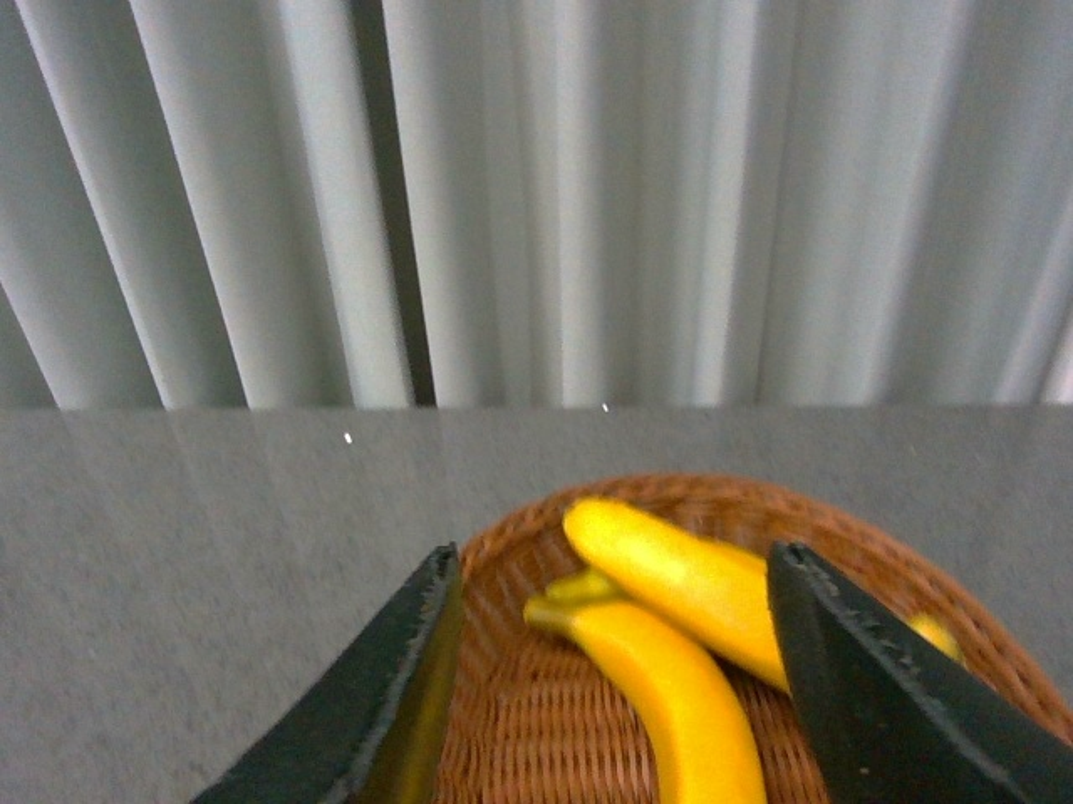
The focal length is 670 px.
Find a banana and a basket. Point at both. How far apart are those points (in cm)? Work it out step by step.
Banana: at (706, 585), depth ≈ 29.4 cm
Basket: at (542, 732), depth ≈ 30.0 cm
Gap across the image ≈ 10.0 cm
Depth gap = 30.0 − 29.4 = 0.6 cm
Straight-line distance = √(gap across the image² + depth gap²) = √(10.0² + 0.6²) = 10.0 cm
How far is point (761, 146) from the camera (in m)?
0.48
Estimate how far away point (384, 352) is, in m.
0.57
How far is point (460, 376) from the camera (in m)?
0.59
